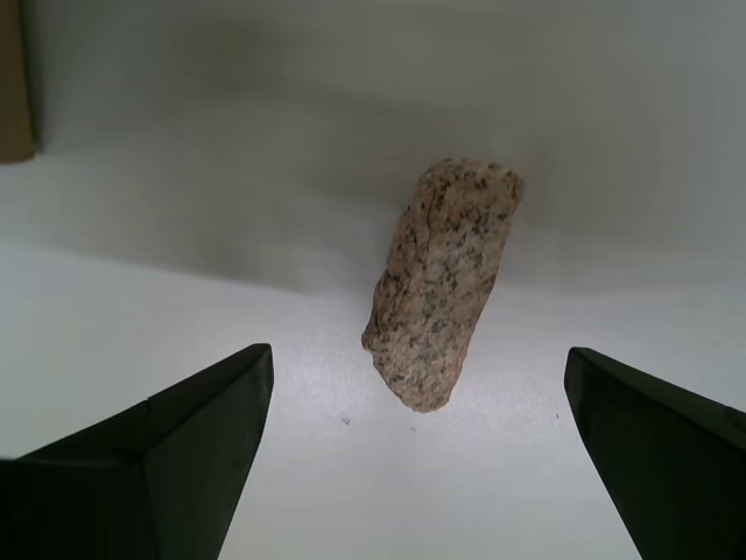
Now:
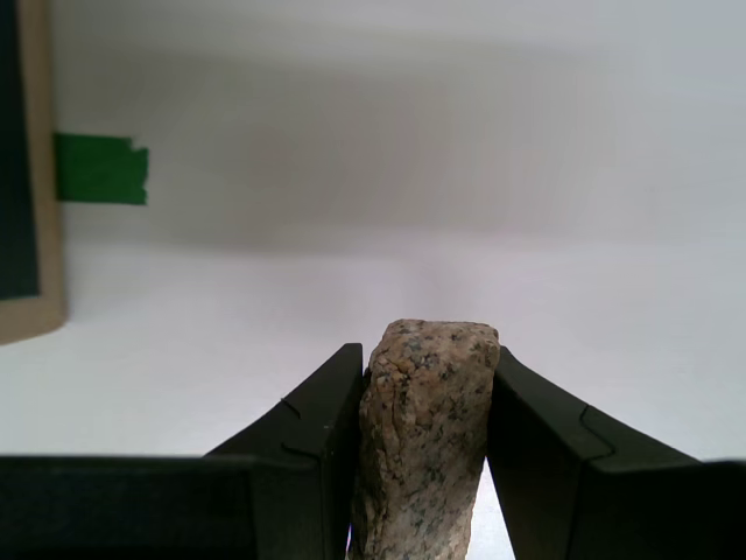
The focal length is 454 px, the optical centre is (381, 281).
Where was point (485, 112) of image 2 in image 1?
out of view
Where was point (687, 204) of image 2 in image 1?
out of view
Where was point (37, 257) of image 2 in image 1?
out of view
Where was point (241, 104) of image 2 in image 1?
out of view
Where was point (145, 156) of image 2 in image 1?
out of view
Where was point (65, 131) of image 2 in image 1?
out of view
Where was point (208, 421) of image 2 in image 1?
[227, 316]
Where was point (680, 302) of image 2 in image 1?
out of view
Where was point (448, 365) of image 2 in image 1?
moved
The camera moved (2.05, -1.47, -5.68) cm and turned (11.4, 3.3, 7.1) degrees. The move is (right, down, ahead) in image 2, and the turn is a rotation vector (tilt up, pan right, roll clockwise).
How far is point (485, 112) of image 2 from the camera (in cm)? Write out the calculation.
Same point in image 1: out of view, so can't triangulate
Depth by eye ≈ 18.9 cm
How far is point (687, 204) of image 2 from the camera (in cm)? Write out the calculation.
Same point in image 1: out of view, so can't triangulate
Depth by eye ≈ 20.1 cm
